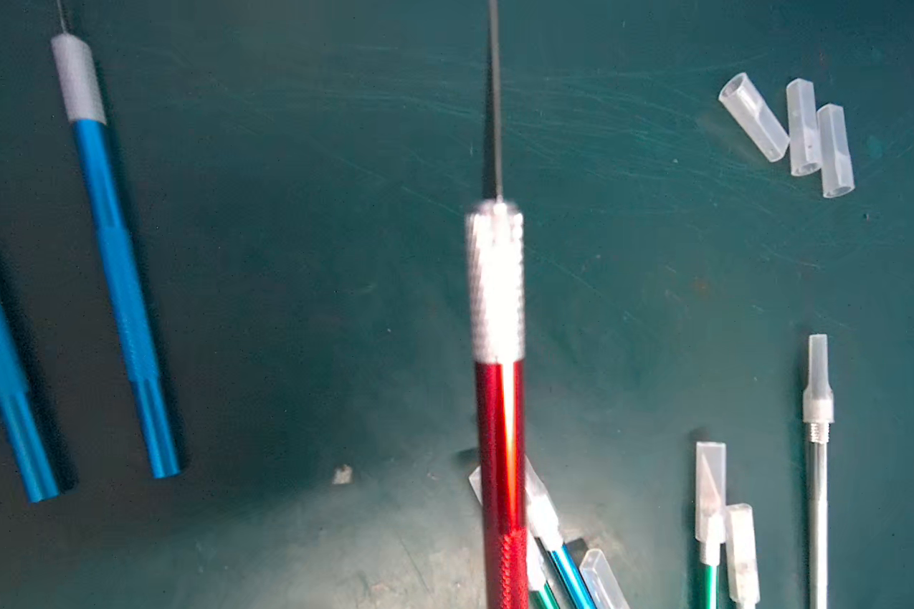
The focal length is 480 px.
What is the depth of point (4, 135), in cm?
12.6
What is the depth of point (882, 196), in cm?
25.1
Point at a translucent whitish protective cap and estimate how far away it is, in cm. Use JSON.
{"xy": [742, 100], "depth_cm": 20.8}
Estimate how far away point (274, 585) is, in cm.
15.0
